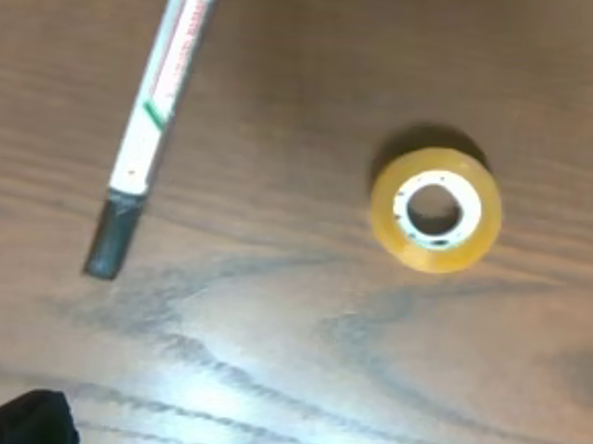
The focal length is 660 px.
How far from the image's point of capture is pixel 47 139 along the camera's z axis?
0.295 m

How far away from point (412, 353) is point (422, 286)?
0.102 feet

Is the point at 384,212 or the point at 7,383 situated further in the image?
the point at 7,383

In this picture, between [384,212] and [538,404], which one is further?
[538,404]

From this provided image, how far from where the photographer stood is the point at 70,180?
0.970ft

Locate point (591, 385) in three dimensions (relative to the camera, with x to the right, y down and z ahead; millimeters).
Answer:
(140, 78, 301)

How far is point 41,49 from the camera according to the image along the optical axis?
0.960ft

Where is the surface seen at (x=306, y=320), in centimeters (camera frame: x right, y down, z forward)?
(0.6, 4.4, 29.9)

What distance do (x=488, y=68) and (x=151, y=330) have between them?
190 millimetres

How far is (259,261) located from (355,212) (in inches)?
1.87

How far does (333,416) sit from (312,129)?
12.9 cm

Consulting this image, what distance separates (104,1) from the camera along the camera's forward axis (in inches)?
11.46

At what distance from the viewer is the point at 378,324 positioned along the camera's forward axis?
29.9 cm

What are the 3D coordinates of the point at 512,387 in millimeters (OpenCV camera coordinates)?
(101, 77, 301)

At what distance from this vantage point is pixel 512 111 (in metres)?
0.293

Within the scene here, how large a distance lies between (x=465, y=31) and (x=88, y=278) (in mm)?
199

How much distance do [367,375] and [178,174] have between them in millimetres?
123

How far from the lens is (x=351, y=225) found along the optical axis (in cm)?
29.6

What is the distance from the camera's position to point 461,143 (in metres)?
0.294

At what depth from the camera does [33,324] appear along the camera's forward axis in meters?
0.300
